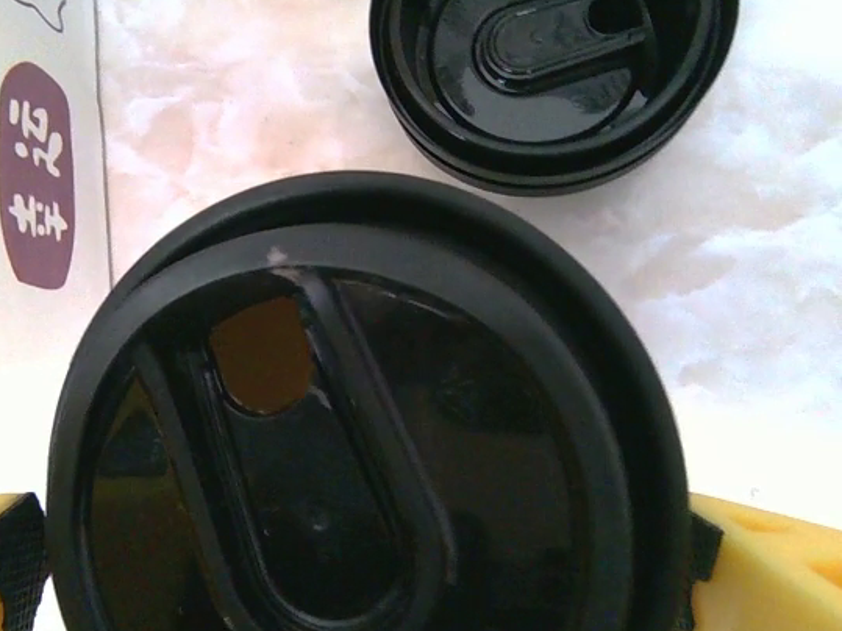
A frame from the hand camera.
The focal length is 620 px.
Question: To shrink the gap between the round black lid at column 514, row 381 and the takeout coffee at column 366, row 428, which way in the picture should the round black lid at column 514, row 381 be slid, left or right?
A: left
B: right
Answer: A

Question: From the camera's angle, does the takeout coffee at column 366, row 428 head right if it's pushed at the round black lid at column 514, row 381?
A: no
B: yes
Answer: B

